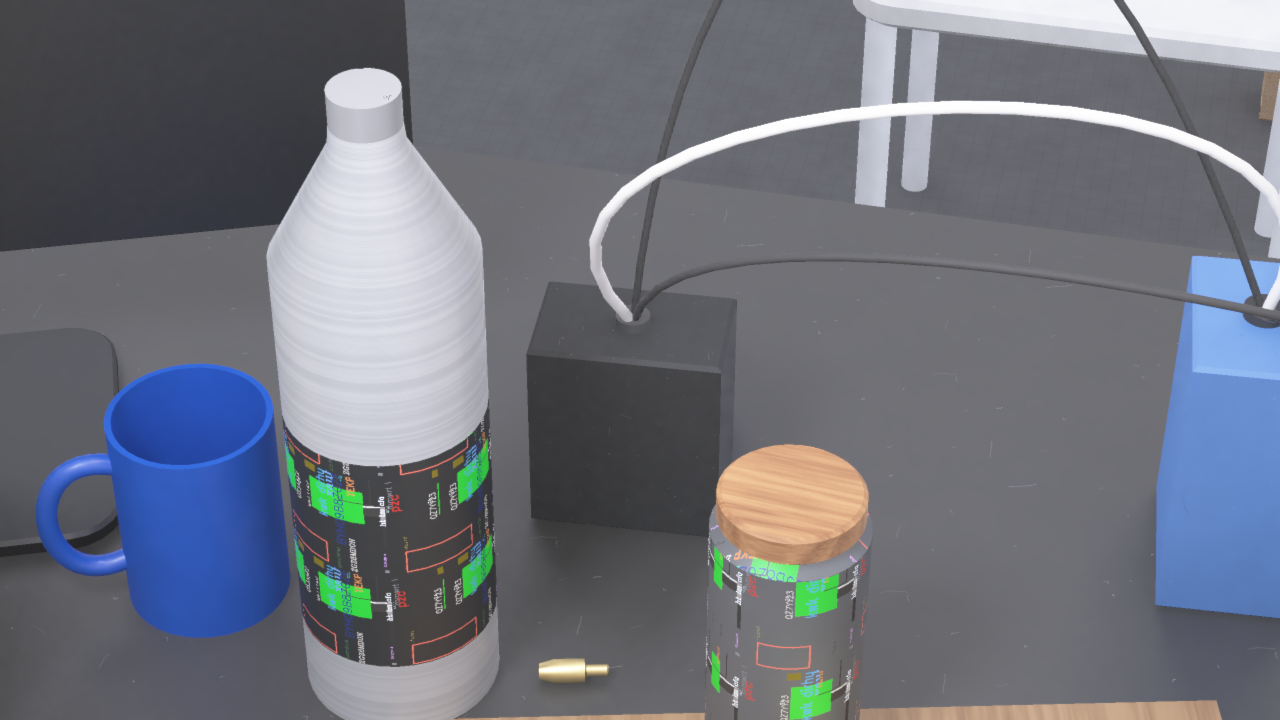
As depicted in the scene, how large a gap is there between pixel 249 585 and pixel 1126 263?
535mm

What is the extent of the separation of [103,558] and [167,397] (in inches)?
3.18

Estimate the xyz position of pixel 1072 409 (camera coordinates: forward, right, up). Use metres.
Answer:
(1.409, 0.223, -0.025)

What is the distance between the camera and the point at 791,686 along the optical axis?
3.779 feet

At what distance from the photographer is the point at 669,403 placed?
4.201 ft

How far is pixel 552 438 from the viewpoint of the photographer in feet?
4.280

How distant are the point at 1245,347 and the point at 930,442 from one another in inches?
8.52

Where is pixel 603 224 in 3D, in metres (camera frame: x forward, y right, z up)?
(1.200, -0.016, 0.059)

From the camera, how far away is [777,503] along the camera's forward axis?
1.123 meters

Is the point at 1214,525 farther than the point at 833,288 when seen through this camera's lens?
No

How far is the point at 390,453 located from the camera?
112.7cm

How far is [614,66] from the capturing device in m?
3.175

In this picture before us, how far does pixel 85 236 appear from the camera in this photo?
1309mm

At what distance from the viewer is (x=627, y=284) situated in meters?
1.494

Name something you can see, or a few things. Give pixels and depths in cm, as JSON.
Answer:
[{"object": "mug", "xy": [187, 516], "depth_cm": 122.8}, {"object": "plug", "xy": [570, 670], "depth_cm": 124.4}]

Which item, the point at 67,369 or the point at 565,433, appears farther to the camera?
the point at 67,369

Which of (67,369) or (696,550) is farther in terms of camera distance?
(67,369)

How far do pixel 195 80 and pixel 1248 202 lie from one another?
1899mm
